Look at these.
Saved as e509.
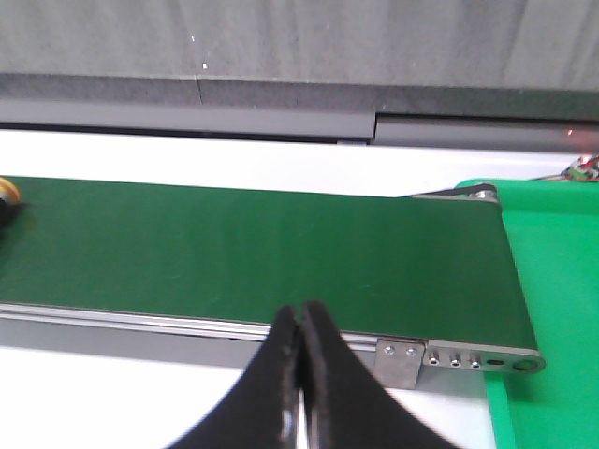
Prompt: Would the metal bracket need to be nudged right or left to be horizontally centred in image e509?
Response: left

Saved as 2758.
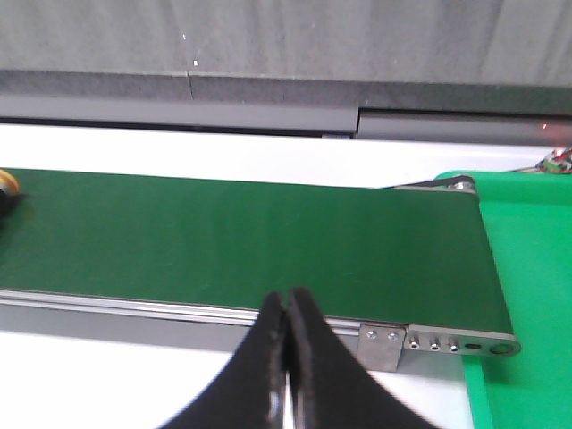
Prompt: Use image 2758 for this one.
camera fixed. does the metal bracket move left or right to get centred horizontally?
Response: left

